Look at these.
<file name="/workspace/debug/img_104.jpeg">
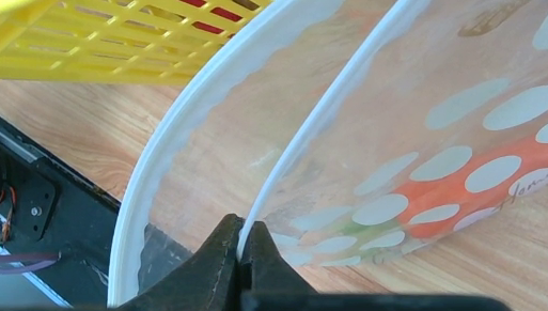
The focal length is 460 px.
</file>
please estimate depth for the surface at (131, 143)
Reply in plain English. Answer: 45.2 cm from the camera.
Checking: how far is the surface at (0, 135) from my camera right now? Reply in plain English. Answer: It's 53.0 cm away.
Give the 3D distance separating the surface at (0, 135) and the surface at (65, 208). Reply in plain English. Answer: Somewhere around 13.8 cm.
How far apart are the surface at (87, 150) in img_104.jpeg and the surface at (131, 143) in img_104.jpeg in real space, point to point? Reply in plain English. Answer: Approximately 6.1 cm.
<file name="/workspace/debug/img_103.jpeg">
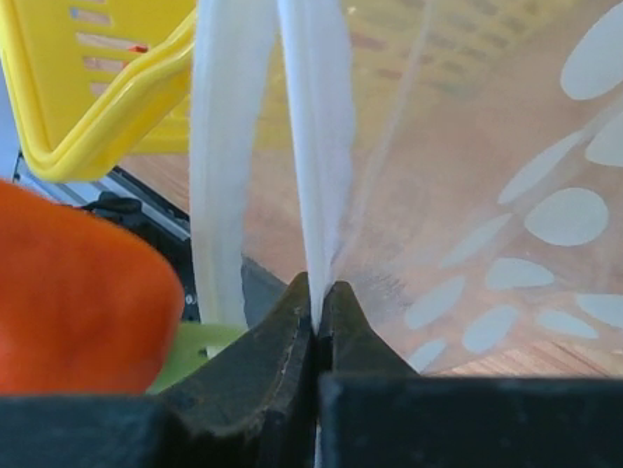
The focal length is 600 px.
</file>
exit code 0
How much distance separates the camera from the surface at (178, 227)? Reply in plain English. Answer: Roughly 58.5 cm.
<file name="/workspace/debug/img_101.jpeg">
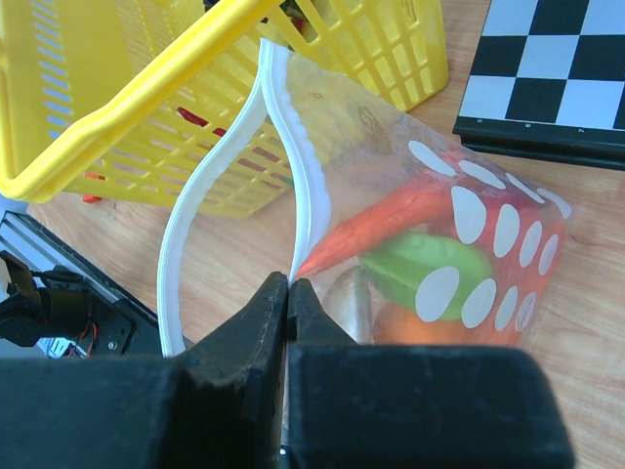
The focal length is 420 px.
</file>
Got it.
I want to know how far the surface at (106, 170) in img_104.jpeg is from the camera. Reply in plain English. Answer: I'd estimate 46.5 cm.
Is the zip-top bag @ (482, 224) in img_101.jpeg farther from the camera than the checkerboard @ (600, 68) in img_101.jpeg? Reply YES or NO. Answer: NO.
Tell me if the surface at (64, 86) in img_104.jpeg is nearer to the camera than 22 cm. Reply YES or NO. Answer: NO.
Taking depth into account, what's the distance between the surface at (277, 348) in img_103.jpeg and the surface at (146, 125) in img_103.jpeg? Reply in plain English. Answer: Around 16.1 cm, point to point.
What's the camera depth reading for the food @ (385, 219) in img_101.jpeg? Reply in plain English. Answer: Roughly 15.8 cm.
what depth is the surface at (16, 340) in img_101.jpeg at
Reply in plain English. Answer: Estimated at 46.4 cm.
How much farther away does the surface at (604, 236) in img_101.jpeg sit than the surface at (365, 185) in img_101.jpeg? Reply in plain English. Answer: About 15.6 cm further away.
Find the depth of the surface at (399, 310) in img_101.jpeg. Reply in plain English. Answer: 16.3 cm.
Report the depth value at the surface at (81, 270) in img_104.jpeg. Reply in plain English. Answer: I'd say 47.2 cm.
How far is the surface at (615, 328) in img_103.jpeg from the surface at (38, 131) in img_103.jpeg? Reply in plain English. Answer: I get 31.5 cm.
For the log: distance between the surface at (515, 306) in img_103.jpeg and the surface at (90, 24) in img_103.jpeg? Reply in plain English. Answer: It comes to 28.1 cm.
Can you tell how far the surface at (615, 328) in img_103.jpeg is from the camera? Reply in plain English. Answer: Estimated at 33.3 cm.
